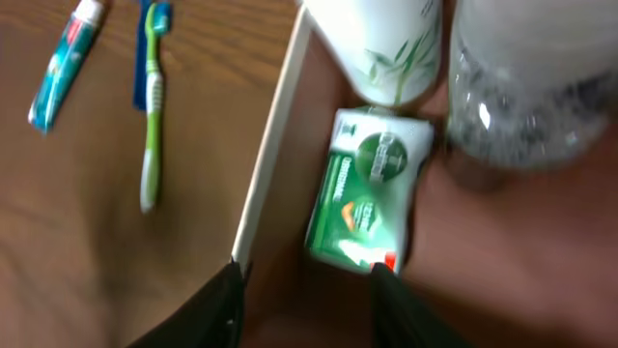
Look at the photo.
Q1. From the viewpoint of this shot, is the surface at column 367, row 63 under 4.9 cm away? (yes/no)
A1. No.

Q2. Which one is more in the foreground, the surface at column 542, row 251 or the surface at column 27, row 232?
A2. The surface at column 542, row 251.

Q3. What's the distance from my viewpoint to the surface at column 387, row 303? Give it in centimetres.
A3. Approximately 7.2 cm.

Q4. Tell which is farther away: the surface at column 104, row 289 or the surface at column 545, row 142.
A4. The surface at column 104, row 289.

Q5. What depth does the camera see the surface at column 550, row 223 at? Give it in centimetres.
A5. Approximately 16.4 cm.

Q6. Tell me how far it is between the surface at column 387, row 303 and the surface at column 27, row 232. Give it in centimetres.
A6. Approximately 39.9 cm.

